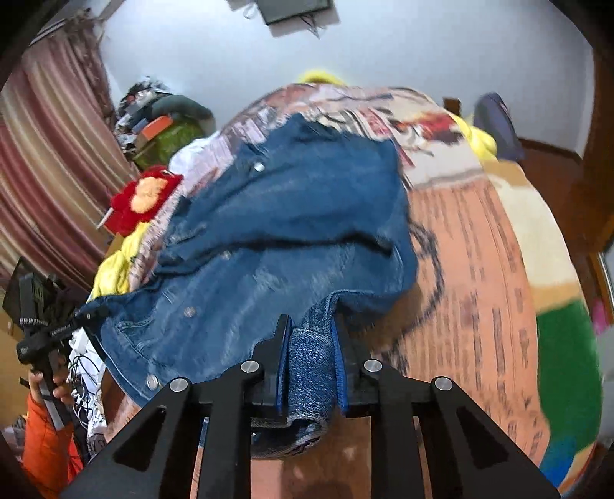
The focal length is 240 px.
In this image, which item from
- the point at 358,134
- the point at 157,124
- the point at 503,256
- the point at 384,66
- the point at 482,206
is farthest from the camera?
the point at 157,124

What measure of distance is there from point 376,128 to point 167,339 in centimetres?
49.0

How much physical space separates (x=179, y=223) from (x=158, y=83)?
1801mm

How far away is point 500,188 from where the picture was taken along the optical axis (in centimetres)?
25.8

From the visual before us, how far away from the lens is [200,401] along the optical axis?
60 millimetres

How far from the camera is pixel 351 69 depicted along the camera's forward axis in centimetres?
108.3

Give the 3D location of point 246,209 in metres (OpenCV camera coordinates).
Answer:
(-0.101, -0.079, 0.363)

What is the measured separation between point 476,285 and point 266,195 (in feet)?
1.05

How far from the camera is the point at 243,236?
327 millimetres

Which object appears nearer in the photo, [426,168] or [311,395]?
[311,395]

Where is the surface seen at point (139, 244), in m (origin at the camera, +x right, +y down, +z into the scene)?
(-0.420, -0.036, 0.474)

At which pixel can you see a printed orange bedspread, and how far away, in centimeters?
(480,269), 20.8 centimeters

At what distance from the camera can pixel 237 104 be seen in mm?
1415

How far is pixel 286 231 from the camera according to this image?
0.29 meters

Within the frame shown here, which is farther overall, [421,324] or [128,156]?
[128,156]

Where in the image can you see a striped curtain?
(49,165)

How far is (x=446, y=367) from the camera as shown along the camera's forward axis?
0.17 m

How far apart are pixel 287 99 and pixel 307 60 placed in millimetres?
830

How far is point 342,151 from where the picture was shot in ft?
1.17
